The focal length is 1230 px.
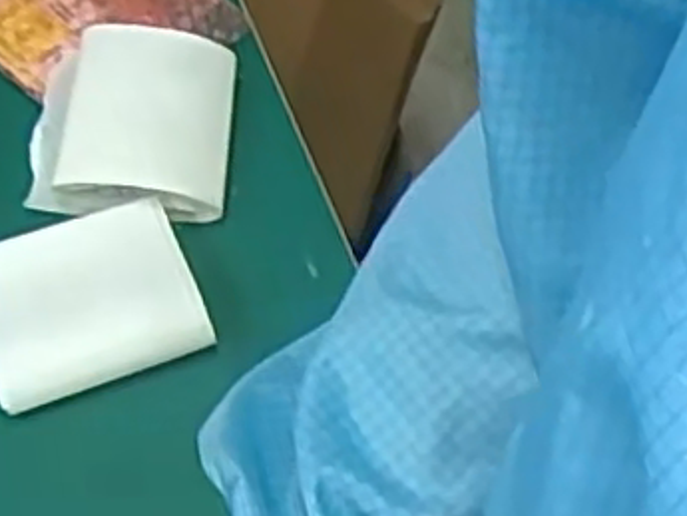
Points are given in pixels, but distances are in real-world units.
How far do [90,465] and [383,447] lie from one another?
26.7 centimetres

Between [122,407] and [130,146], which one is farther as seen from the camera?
[130,146]

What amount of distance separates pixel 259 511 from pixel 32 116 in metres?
0.426

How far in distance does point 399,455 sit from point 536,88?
12.4 cm

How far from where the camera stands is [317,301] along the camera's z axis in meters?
0.662

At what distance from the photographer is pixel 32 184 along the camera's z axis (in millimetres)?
697

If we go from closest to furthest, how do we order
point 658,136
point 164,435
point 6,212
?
point 658,136 → point 164,435 → point 6,212

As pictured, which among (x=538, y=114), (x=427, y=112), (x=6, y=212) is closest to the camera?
(x=538, y=114)

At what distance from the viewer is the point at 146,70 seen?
720 millimetres

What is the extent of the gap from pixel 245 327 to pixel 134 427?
0.264 ft

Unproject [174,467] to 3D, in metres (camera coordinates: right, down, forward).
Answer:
(-0.085, 0.105, 0.614)

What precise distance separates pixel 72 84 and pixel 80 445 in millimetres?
227

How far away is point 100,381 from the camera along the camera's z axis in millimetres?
635

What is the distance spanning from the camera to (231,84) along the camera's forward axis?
730mm

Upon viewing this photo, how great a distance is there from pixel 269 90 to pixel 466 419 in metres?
0.407

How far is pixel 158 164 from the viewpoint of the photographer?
68.7 centimetres

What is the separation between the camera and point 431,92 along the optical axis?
1721 mm

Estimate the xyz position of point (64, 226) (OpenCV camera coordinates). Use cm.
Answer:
(-15.5, -1.8, 67.3)

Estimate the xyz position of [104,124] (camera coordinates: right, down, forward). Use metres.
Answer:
(-0.139, -0.078, 0.704)

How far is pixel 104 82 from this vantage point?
0.718m

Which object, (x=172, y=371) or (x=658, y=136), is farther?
(x=172, y=371)

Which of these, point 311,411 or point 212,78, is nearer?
point 311,411

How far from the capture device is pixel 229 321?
0.658 m
